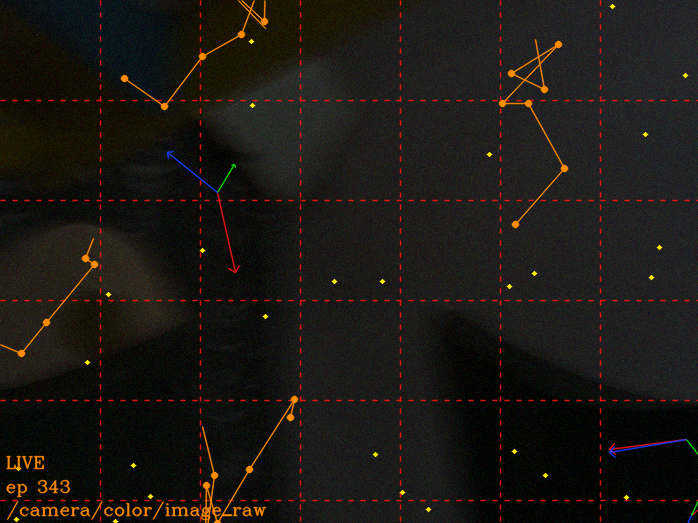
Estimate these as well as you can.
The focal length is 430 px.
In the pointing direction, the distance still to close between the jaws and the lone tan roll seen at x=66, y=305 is 0.040 m.
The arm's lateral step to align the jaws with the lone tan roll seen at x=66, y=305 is 0.133 m to the left.
